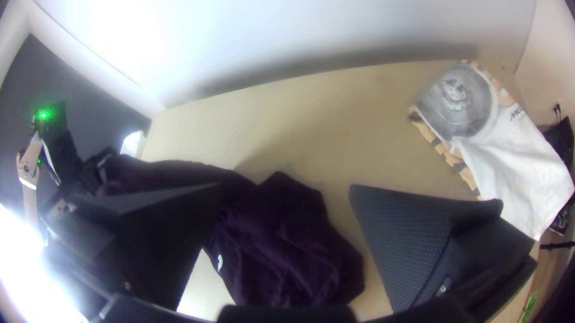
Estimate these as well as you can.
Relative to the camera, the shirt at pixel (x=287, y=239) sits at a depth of 26.8 centimetres.
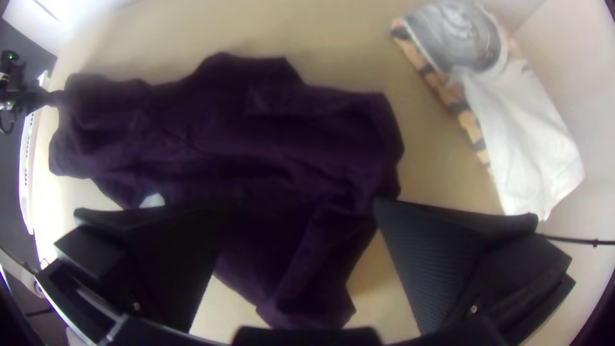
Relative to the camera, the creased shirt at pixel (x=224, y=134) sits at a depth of 17.7 centimetres.
